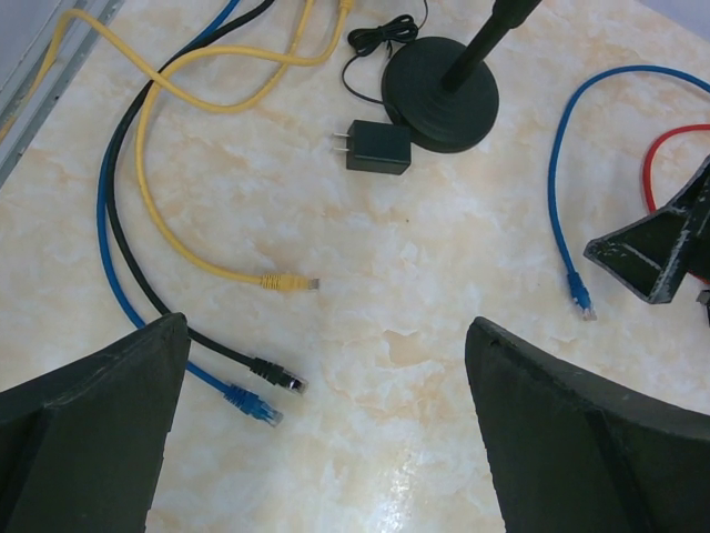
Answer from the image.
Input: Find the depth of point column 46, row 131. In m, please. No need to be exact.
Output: 0.34 metres
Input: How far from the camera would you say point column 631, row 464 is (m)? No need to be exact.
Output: 0.07 metres
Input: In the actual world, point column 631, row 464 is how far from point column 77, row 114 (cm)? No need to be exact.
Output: 40 centimetres
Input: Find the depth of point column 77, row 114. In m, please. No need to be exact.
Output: 0.35 metres
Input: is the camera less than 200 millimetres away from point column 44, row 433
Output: Yes
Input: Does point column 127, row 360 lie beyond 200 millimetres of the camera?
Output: No
